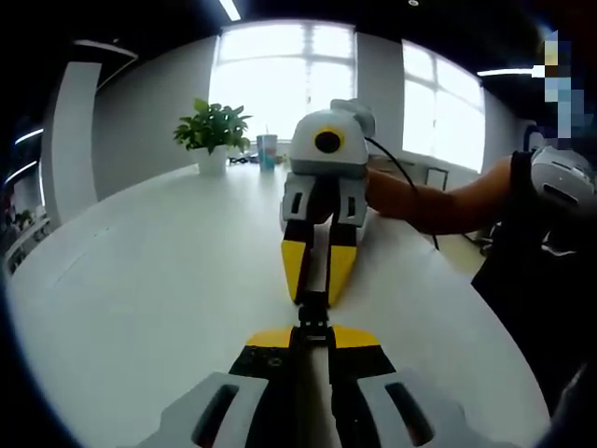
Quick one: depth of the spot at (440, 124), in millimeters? 1902 mm.
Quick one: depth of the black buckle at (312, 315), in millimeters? 134 mm.
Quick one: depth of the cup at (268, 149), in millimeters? 744 mm.
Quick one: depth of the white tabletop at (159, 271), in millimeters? 173 mm.
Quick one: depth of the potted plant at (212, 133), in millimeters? 676 mm.
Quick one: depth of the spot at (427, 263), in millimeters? 207 mm.
